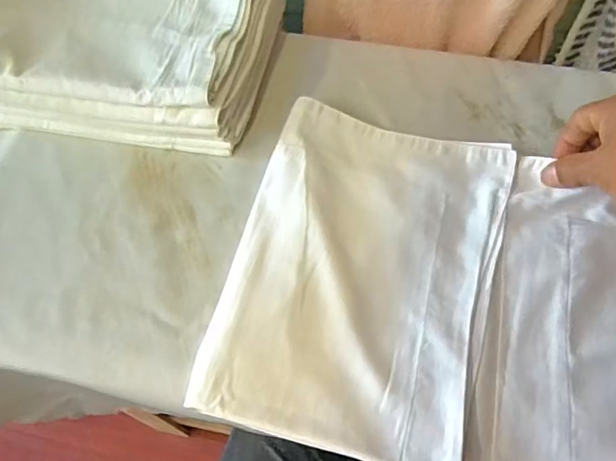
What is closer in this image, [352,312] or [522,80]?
[352,312]

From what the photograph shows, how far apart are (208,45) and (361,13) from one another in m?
0.18

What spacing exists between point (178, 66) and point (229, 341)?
0.24 meters

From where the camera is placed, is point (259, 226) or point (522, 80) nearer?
point (259, 226)

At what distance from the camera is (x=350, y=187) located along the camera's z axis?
1.384 ft

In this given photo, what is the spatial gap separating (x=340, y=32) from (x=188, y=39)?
188 mm

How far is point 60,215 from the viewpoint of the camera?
0.43 metres

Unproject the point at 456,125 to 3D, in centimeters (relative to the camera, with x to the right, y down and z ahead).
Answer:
(13.9, -9.6, 47.6)

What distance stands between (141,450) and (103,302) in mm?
794

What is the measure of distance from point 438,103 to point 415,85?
30mm

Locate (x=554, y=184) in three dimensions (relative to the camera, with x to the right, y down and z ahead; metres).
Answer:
(0.201, -0.036, 0.412)

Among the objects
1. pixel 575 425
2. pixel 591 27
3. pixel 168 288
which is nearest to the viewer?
pixel 575 425

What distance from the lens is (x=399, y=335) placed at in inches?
14.21

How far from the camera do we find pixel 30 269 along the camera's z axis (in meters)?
0.40

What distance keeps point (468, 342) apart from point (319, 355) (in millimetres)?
107

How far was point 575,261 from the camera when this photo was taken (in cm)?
38.4

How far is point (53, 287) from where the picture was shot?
39.4 cm

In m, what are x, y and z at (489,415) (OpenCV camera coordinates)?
(0.124, 0.128, 0.332)

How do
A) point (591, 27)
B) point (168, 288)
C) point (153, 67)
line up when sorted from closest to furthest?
point (168, 288) < point (153, 67) < point (591, 27)

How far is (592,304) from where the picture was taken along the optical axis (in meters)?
0.37

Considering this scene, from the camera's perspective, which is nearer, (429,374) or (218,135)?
(429,374)

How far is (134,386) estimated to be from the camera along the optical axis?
0.35 metres

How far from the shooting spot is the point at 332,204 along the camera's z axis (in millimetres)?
408
